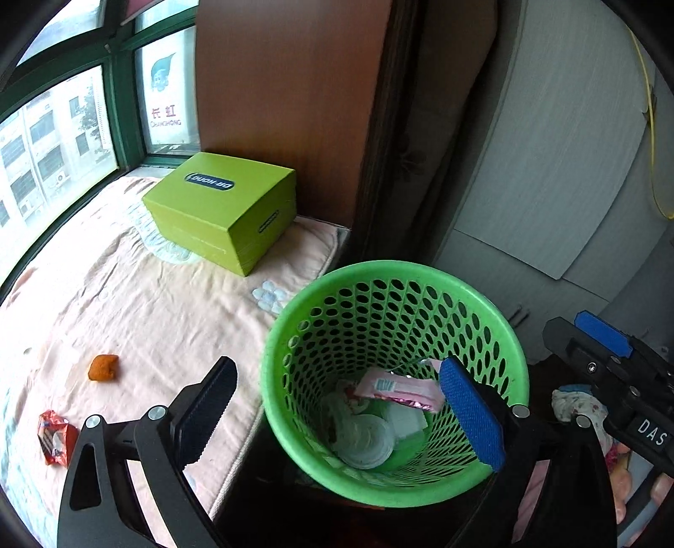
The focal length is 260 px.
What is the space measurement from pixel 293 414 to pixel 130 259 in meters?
0.363

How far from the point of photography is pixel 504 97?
31.6cm

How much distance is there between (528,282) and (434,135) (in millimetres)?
472

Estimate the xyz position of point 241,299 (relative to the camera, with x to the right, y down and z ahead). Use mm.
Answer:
(-114, 16, 298)

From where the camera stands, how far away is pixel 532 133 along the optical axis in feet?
1.099

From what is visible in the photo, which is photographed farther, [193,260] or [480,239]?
[480,239]

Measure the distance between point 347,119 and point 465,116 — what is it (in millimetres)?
416

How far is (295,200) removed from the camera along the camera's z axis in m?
0.371

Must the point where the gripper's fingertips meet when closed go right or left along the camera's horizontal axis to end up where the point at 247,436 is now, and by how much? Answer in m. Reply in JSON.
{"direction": "left", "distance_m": 0.082}

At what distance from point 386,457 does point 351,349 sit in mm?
188

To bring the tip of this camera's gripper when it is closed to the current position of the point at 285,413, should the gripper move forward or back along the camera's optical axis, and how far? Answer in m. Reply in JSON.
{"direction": "forward", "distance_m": 0.068}

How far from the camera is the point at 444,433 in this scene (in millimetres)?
321

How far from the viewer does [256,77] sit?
261mm

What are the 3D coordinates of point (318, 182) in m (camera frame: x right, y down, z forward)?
(-0.026, -0.156, 0.365)

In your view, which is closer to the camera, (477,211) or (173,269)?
(173,269)

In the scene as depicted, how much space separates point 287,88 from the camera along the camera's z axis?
0.266 meters

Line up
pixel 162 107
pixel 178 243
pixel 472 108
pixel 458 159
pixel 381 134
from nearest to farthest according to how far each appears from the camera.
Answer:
pixel 381 134, pixel 178 243, pixel 472 108, pixel 458 159, pixel 162 107

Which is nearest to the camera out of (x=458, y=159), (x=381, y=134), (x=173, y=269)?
(x=381, y=134)

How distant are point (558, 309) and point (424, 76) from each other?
77.2 cm

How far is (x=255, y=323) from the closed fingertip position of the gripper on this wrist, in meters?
0.177

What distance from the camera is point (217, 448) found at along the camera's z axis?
0.191 metres

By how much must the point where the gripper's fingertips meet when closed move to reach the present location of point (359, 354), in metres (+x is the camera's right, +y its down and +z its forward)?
(0.039, 0.076, 0.286)

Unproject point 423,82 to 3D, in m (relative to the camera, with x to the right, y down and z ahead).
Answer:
(0.196, -0.458, 0.422)

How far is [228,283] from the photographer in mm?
317

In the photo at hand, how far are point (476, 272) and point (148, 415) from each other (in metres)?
0.737

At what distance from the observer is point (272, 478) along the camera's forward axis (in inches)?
12.81

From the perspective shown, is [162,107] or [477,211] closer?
[477,211]
